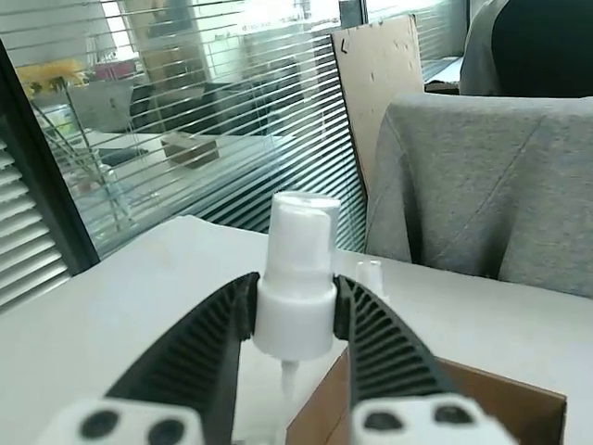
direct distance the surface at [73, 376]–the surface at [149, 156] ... 50.4 cm
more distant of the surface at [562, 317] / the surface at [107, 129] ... the surface at [107, 129]
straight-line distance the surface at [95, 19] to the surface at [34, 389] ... 63.2 cm
